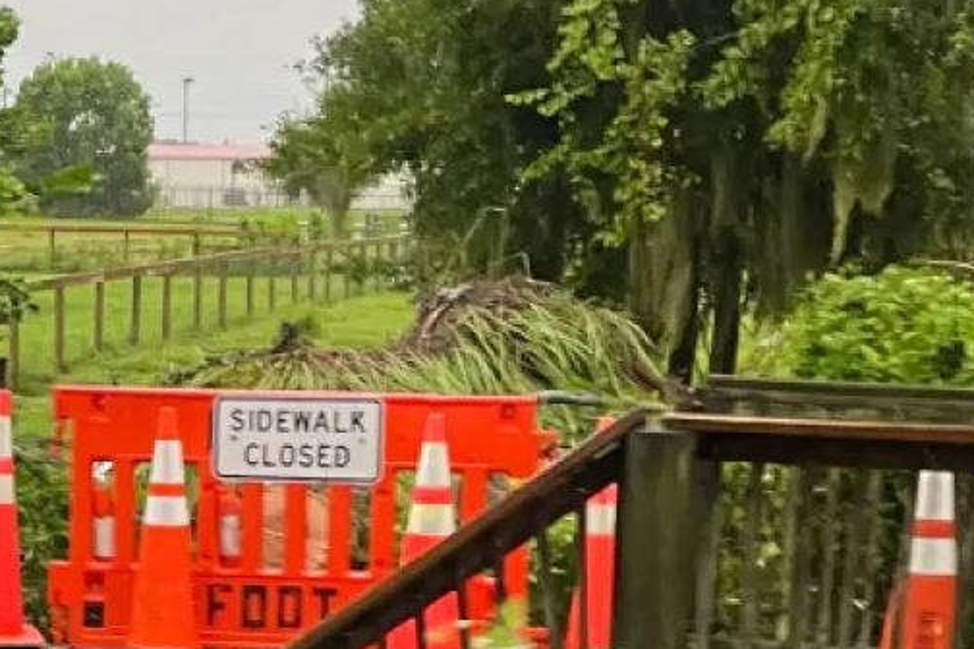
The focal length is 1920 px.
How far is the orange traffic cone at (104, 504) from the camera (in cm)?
682.0
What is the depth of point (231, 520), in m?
6.852
